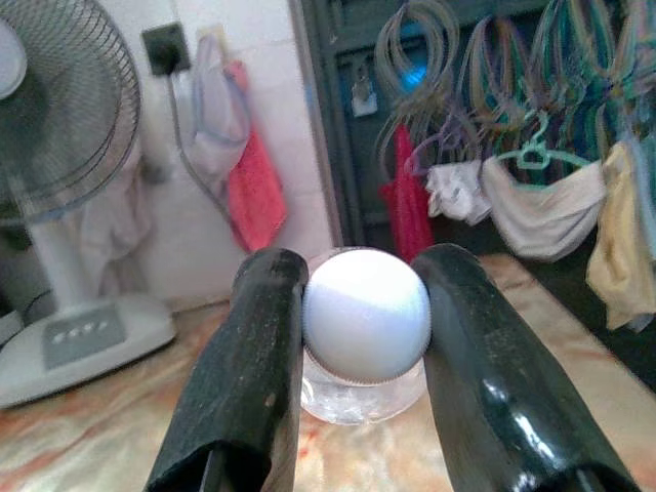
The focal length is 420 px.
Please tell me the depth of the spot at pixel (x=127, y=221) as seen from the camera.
Its depth is about 86.9cm.

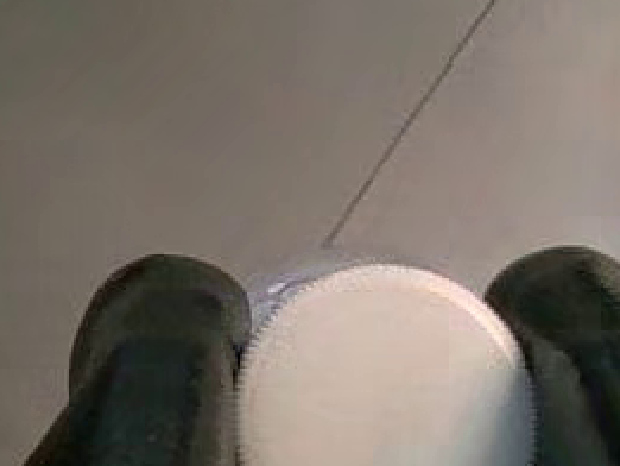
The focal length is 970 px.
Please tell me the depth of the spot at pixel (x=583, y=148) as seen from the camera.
Its depth is about 63.6cm.

